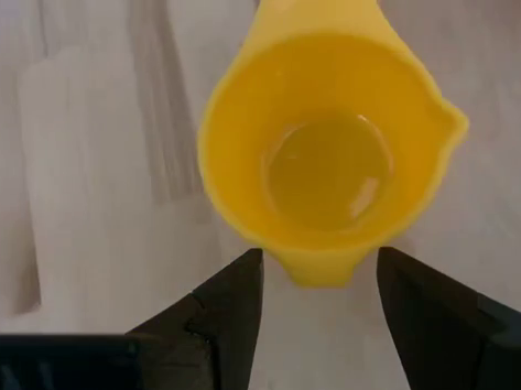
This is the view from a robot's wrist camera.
The arm brings its fingertips to the yellow cup by translating the gripper 8 millimeters right, 35 millimeters up and 52 millimeters forward.
